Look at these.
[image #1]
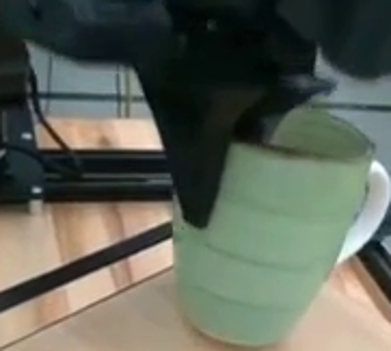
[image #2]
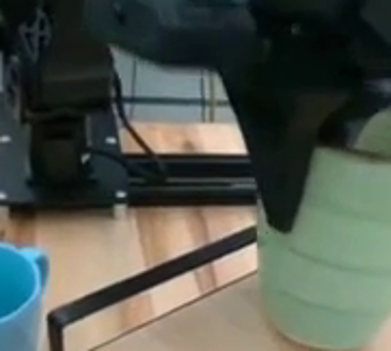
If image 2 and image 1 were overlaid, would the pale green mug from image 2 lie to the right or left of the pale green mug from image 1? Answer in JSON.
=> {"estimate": "right"}
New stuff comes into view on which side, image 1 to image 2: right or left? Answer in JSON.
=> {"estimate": "left"}
